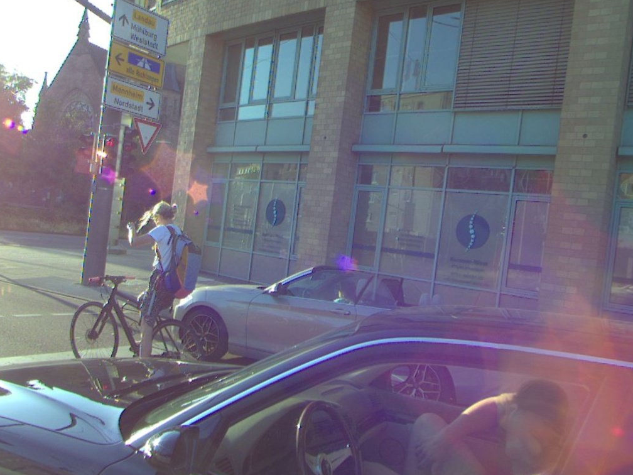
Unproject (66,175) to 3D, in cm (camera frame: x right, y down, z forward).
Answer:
(-2207, -528, 5239)

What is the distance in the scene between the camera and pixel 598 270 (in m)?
11.4

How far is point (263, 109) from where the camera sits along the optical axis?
1957 cm

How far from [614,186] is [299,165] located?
7.23 m

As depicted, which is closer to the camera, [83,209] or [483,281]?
[483,281]

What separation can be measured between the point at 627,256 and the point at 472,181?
4.90 m

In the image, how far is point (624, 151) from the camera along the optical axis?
1173 cm

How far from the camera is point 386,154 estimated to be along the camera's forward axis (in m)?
14.6

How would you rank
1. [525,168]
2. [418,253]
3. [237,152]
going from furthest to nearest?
[237,152] → [418,253] → [525,168]

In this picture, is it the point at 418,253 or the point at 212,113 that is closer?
the point at 418,253

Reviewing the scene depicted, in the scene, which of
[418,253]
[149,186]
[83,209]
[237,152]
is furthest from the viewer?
[83,209]

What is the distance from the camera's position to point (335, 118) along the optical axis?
575 inches

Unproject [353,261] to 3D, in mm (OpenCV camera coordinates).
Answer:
(838, 555, 14991)

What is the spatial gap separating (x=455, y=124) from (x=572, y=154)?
8.86 ft

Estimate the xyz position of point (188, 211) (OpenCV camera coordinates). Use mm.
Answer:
(-3831, -741, 18134)

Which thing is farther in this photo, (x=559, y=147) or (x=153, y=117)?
(x=153, y=117)

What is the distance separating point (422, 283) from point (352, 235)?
209 centimetres

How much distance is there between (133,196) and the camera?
74315mm

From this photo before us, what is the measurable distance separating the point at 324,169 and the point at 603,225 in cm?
593

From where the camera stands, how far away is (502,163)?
13.1 m

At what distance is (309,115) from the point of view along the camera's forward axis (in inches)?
645

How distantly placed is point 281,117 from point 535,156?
30.2 feet

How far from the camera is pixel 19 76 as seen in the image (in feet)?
209
